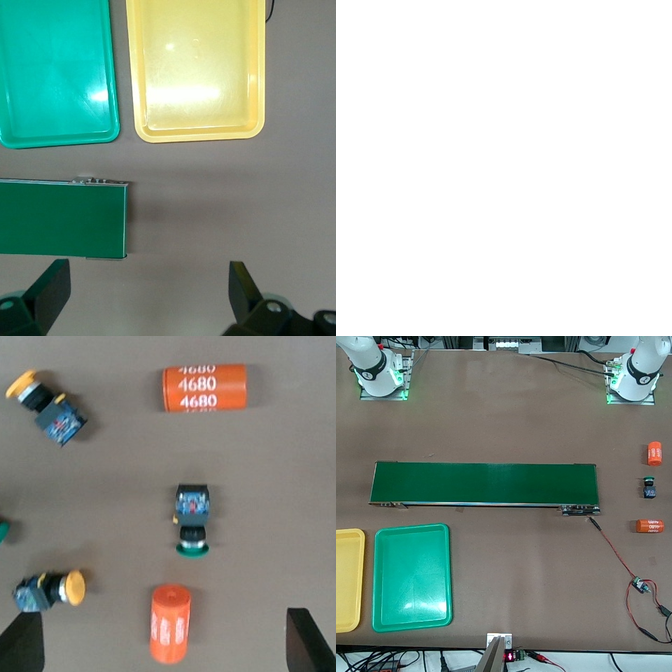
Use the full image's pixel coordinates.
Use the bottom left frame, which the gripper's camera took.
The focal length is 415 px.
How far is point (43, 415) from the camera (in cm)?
41.9
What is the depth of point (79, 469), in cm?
46.8
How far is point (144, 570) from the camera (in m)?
0.508
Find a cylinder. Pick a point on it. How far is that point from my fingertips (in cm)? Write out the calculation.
Where the fingertips would meet: pixel (167, 619), depth: about 16.4 cm
Cylinder: pixel (170, 624), depth: about 47.7 cm
Ahead = object depth - fingertip depth = 47.7 - 16.4 = 31.3 cm
Right of the fingertips: about -1.7 cm
Down from the fingertips: about 12.5 cm
Distance = sqrt(ahead^2 + right^2 + down^2) = sqrt(31.3^2 + (-1.7)^2 + 12.5^2) = 33.7 cm
